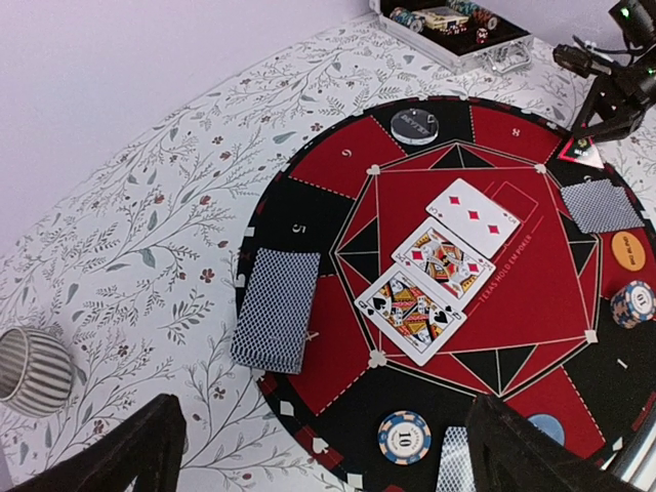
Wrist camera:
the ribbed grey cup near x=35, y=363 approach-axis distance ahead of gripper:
11.1 cm.
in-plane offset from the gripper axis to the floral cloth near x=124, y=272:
24.2 cm to the left; 10.6 cm down.
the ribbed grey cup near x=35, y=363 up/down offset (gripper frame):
13.1 cm down.
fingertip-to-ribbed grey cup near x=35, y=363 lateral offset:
29.0 cm to the left.
